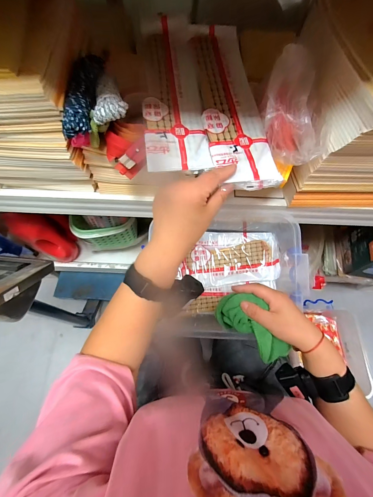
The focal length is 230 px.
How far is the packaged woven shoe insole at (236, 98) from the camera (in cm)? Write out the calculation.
Endpoints: (201, 25), (252, 190)
True size ≈ 26.6 cm
Size in the image = √((252 - 201)² + (190 - 25)²) = 173 px
Depth = focal length × true size / size in the image = 230 × 26.6 / 173 = 35.4 cm
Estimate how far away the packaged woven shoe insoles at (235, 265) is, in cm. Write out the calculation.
Endpoints: (179, 268), (280, 268)
True size ≈ 24.3 cm
Size in the image = 280 - 179 = 101 px
Depth = focal length × true size / size in the image = 230 × 24.3 / 101 = 55.3 cm
